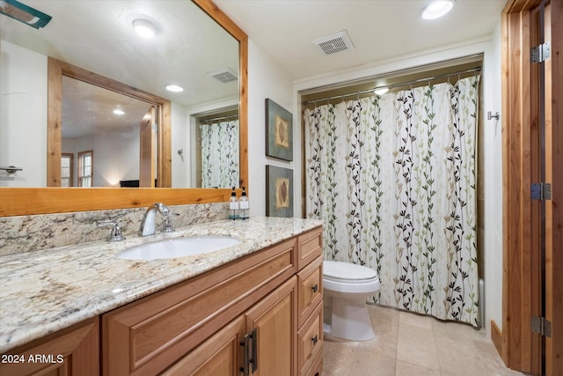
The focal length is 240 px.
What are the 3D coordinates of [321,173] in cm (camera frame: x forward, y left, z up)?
(241, -40, 14)

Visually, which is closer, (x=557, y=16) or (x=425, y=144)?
(x=557, y=16)

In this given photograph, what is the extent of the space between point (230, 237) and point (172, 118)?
27.1 inches

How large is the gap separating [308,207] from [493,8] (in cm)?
194

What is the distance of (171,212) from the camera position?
1173mm

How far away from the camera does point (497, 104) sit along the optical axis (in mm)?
1608

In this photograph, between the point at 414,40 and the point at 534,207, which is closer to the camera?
the point at 534,207

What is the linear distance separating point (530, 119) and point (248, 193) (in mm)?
1729

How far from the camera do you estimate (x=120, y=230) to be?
927 millimetres

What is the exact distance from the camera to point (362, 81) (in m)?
2.20

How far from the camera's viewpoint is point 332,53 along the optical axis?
1969 millimetres

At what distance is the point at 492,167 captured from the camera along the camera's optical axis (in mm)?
1710

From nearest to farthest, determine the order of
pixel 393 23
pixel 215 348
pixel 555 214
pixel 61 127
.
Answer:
1. pixel 215 348
2. pixel 61 127
3. pixel 555 214
4. pixel 393 23

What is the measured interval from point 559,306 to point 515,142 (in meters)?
0.91

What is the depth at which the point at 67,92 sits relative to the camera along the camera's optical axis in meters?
0.84

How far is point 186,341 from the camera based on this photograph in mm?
576

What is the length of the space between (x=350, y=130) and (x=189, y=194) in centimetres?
162

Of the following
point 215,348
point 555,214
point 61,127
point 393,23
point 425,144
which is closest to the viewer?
point 215,348

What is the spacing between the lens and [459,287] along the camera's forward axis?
1857 millimetres

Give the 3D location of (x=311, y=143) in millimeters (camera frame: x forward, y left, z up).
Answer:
(2461, -310, 450)

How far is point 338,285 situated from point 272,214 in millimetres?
716

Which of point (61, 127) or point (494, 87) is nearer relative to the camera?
point (61, 127)

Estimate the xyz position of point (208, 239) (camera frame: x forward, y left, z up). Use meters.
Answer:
(1.07, 0.32, -0.23)
